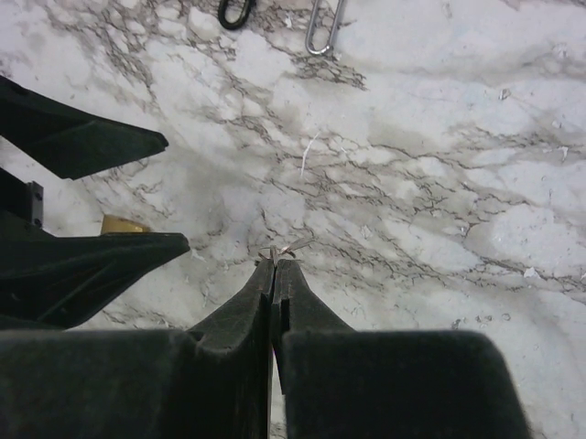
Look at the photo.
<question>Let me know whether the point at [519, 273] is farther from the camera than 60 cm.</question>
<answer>no</answer>
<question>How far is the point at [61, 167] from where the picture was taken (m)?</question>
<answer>0.228 m</answer>
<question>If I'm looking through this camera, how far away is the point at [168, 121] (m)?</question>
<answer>0.344 m</answer>
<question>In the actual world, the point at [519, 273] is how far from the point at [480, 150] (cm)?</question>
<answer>9.6 cm</answer>
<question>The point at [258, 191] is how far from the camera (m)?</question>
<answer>0.320 m</answer>
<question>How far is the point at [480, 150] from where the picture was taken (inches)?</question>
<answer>10.6 in</answer>
